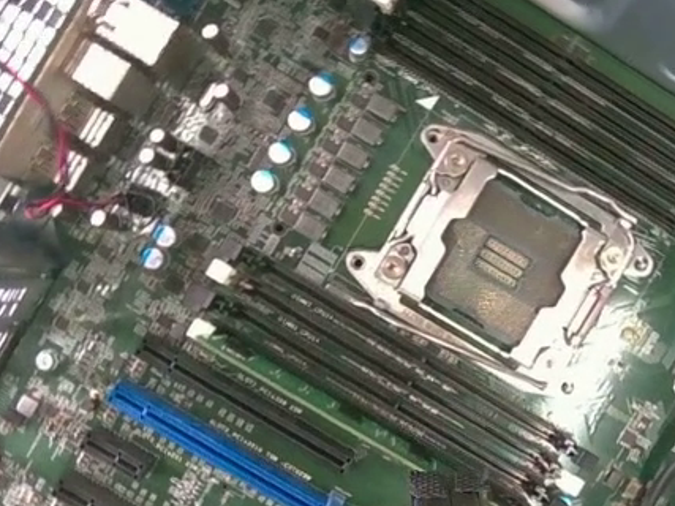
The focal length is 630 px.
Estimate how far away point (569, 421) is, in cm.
24.3
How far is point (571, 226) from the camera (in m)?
0.239
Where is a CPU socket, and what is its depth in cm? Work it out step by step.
Location: (505, 258)
Opposite edges: (406, 209), (599, 314)
Apparent size = √((599 − 406)² + (314 − 209)²) = 220 px
Real size ≈ 8.4 cm
Distance = focal length × real size ÷ apparent size = 630 × 8.4 ÷ 220 = 24.1 cm
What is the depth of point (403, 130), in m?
0.238
